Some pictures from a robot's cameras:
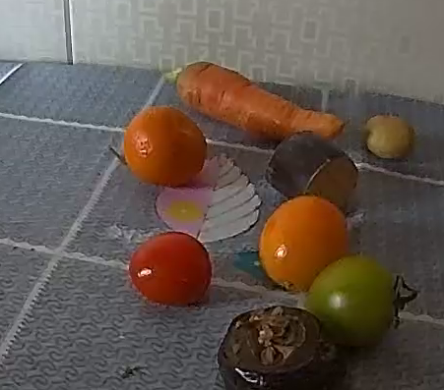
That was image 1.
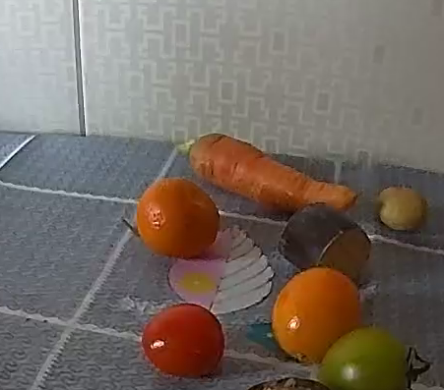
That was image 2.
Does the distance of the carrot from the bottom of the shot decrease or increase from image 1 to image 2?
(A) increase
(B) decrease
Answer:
(B)
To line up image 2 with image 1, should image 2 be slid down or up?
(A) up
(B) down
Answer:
(A)
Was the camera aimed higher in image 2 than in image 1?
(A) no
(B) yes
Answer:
(B)
